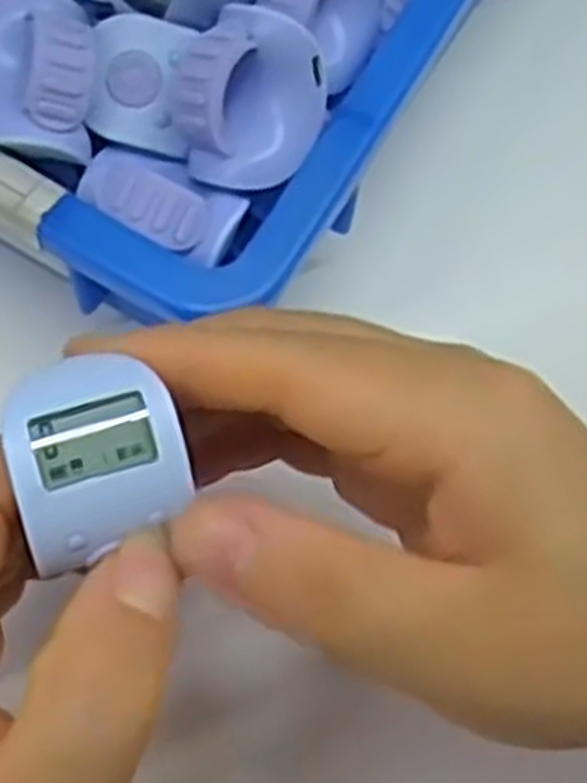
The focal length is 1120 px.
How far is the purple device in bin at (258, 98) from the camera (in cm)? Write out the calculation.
Endpoints: (248, 4), (248, 191)
Actual size ≈ 4.5 cm
Size in pixels = 191 - 4 = 187 px
Distance from the camera = focal length × actual size / size in pixels = 1120 × 4.5 / 187 = 27.0 cm
